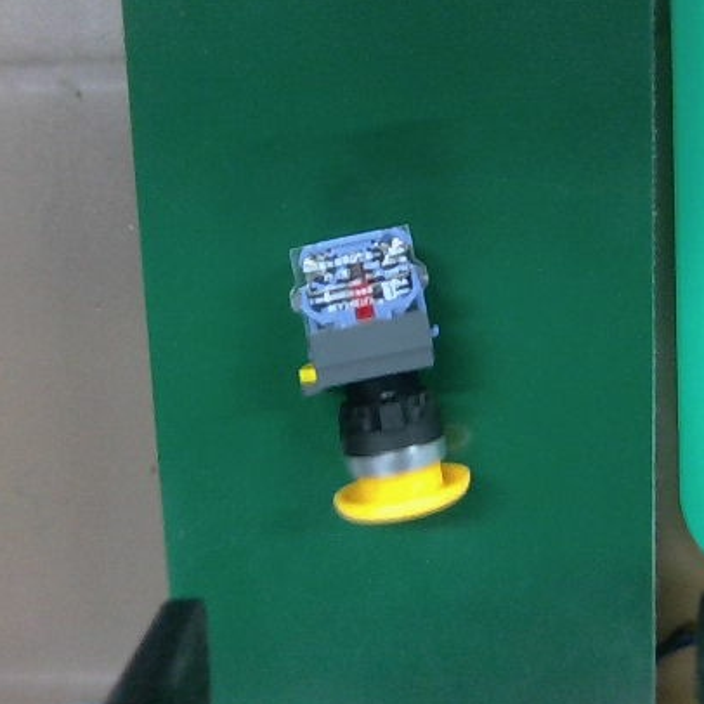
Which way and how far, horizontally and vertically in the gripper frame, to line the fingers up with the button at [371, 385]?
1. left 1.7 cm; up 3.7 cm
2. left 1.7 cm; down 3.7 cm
1
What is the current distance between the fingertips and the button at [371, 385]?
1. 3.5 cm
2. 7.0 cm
2
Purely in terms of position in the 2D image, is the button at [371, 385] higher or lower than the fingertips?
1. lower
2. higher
2
